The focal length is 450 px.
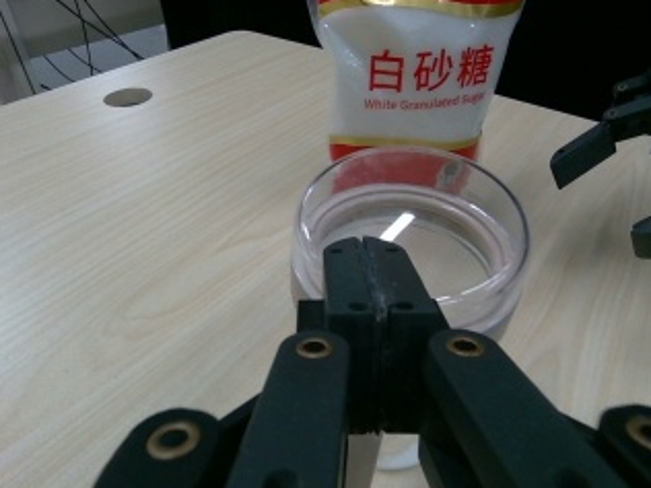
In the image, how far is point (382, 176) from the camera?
18.0 cm

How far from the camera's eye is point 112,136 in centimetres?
40.1

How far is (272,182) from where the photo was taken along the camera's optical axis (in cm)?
35.2

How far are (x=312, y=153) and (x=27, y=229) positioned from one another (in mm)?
220

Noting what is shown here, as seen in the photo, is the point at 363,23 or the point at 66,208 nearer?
the point at 363,23

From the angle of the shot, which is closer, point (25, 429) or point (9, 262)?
point (25, 429)

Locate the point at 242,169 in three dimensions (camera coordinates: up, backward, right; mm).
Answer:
(60, -364, -68)

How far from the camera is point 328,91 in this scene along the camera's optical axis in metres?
0.49

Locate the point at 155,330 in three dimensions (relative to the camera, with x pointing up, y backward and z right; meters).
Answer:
(-0.047, -0.242, -0.092)

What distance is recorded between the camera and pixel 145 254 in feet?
0.94

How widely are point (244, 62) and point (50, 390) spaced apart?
17.63 inches

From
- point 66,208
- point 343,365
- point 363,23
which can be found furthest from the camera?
point 66,208

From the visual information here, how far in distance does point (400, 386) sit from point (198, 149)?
0.35m

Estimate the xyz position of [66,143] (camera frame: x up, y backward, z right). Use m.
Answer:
(0.089, -0.391, -0.227)

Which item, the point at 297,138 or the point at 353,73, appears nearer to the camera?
the point at 353,73

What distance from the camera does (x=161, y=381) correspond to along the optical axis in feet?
0.72

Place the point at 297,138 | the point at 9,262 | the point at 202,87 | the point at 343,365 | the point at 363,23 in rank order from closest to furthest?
the point at 343,365 → the point at 363,23 → the point at 9,262 → the point at 297,138 → the point at 202,87

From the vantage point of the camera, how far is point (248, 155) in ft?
1.26

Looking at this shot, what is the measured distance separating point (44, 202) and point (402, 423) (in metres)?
0.33

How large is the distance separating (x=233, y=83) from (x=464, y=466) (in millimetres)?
499

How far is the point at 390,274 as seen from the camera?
0.321 ft

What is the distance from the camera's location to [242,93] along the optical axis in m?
0.48

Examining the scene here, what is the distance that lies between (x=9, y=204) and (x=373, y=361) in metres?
0.34
